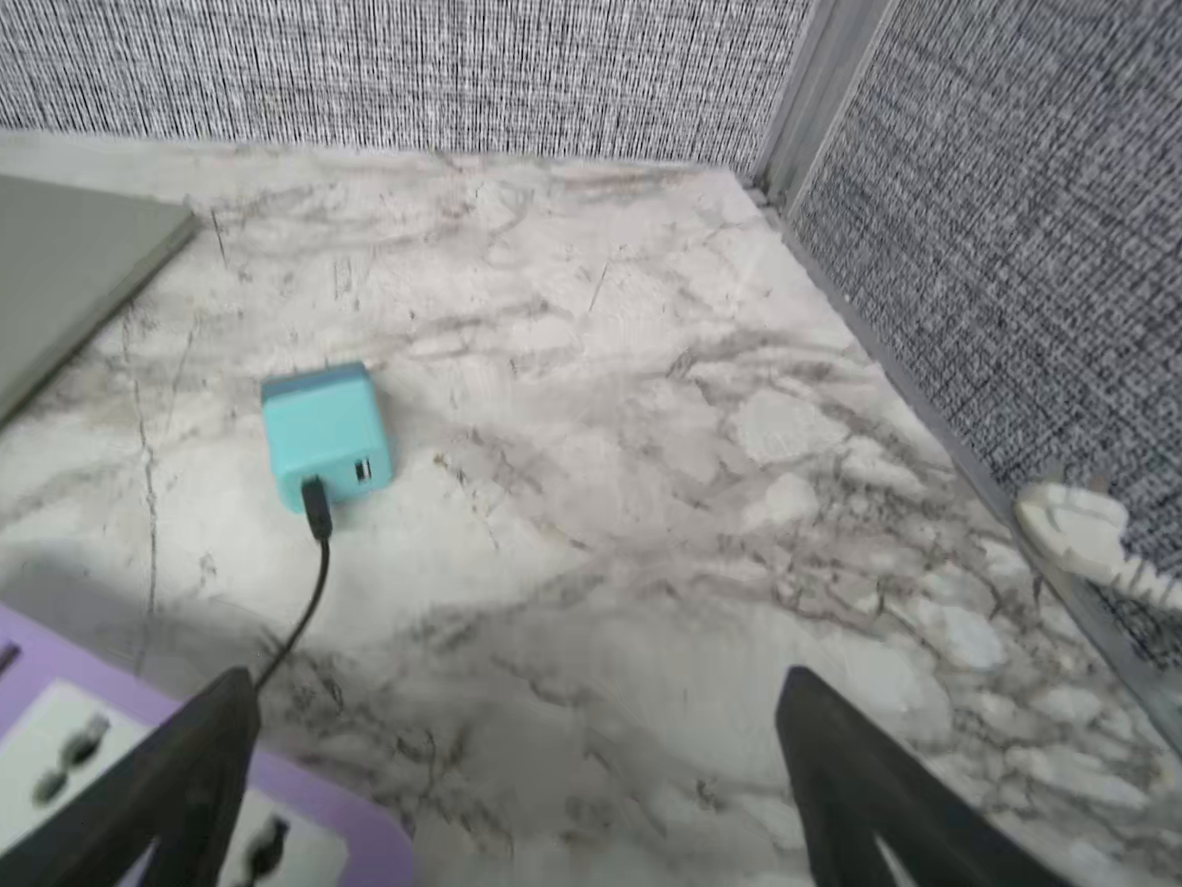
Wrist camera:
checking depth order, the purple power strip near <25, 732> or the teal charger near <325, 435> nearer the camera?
The purple power strip
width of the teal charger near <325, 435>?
0.040 m
